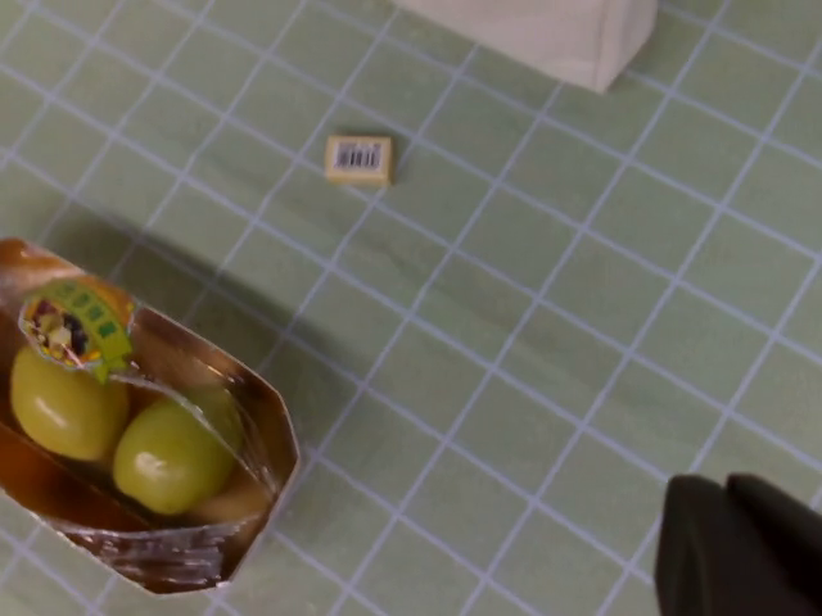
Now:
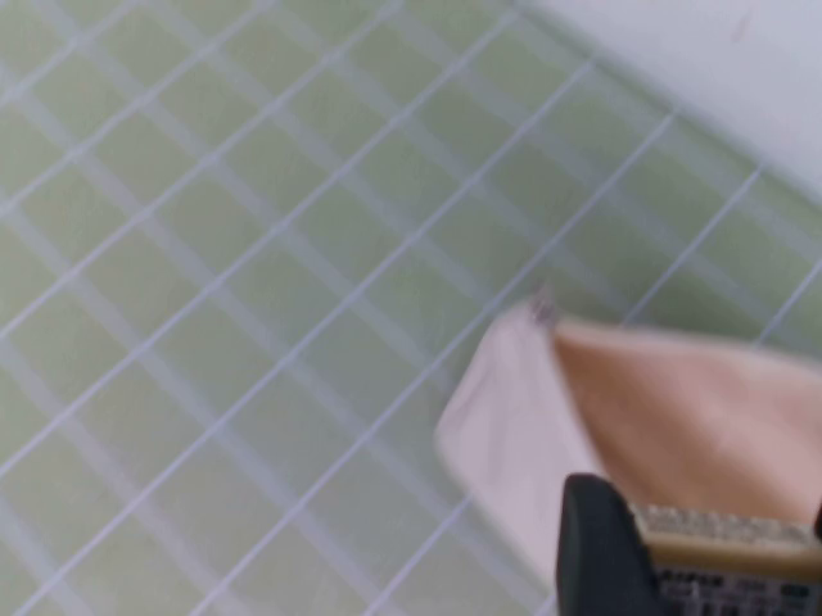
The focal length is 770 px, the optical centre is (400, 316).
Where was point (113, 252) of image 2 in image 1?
out of view
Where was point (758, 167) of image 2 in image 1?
out of view
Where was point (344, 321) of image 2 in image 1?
out of view
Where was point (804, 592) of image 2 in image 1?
on the gripper
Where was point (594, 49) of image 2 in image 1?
out of view
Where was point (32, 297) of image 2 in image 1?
out of view
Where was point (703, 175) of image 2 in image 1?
out of view
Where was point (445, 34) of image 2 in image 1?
out of view
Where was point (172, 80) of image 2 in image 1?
out of view
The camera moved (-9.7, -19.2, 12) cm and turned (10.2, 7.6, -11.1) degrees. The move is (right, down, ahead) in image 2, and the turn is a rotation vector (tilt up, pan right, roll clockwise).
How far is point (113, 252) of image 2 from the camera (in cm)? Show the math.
Same point in image 1: out of view, so can't triangulate
Depth by eye ≈ 35.1 cm
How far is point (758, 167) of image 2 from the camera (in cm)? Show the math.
Same point in image 1: out of view, so can't triangulate
Depth by eye ≈ 36.6 cm
